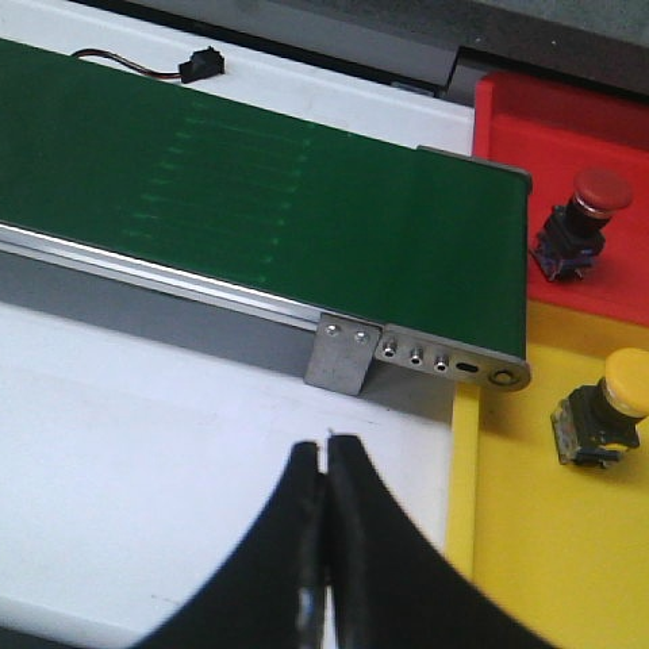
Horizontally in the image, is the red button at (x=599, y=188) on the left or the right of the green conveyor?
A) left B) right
B)
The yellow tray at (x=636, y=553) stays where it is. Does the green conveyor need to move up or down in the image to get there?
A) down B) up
A)
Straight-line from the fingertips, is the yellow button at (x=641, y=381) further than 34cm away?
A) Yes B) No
B)
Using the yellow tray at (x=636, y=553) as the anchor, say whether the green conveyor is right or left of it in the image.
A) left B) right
A)
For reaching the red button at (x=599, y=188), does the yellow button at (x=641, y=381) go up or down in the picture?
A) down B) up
B)
